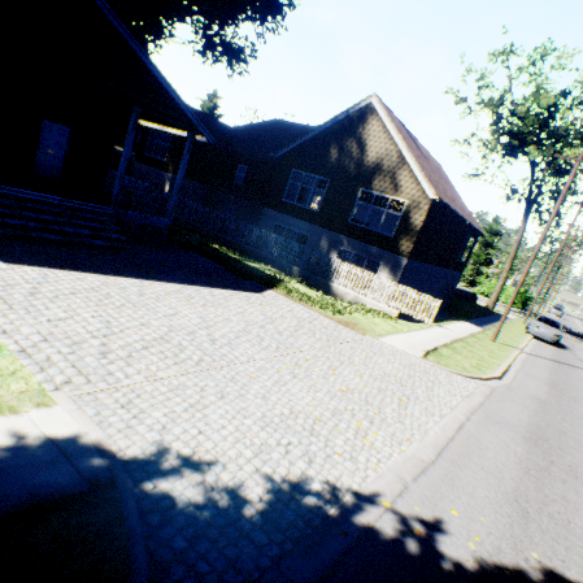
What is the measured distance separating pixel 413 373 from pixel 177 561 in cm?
875

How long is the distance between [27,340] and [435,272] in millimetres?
26450

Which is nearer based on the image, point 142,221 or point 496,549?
point 496,549

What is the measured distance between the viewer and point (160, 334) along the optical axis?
7.88m

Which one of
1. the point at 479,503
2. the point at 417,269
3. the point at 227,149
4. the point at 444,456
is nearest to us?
the point at 479,503

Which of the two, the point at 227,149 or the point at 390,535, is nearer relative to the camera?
the point at 390,535

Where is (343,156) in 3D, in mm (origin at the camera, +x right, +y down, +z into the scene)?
(3008, -7969, 24849)

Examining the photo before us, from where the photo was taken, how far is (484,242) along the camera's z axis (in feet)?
195

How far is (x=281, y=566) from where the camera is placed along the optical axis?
3739mm

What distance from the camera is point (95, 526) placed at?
3.33 metres

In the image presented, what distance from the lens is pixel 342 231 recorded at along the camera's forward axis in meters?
24.8

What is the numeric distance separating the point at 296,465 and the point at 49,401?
10.1ft

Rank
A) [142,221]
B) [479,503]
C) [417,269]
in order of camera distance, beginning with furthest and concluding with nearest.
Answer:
[417,269], [142,221], [479,503]

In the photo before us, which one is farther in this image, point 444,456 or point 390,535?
point 444,456

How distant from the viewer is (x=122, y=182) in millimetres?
13982

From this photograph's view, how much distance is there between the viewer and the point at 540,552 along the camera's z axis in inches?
214

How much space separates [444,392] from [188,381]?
6780 mm

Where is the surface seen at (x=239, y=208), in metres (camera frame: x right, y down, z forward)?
(-4.49, -7.11, 35.36)

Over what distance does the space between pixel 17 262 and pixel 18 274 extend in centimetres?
82

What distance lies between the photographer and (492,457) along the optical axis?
7749 millimetres

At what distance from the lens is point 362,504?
5.04 meters

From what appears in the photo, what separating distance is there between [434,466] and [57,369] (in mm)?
5789

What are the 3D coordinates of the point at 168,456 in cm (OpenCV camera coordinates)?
(-138, 184, 454)
